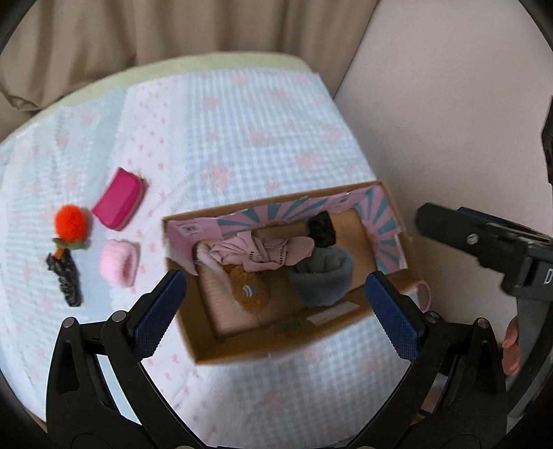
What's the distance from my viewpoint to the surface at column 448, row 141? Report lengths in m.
0.344 m

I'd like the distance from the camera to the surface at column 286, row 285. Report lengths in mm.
288 mm

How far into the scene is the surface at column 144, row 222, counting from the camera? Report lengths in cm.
28.5 cm

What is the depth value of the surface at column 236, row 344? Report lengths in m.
0.213 m

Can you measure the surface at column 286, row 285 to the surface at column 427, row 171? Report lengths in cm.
43.9 cm

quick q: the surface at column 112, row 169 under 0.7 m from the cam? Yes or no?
Yes

